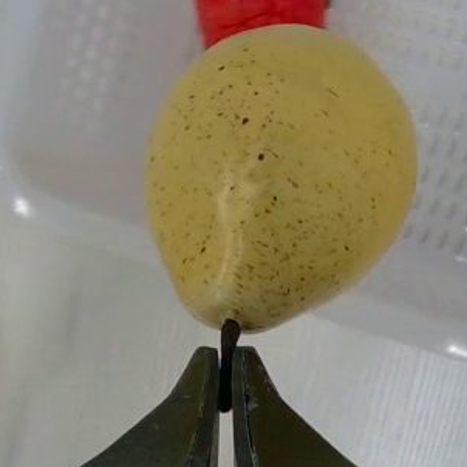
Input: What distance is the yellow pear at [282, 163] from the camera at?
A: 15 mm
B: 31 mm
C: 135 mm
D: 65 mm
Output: C: 135 mm
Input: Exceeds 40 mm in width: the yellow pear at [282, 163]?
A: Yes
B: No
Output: A: Yes
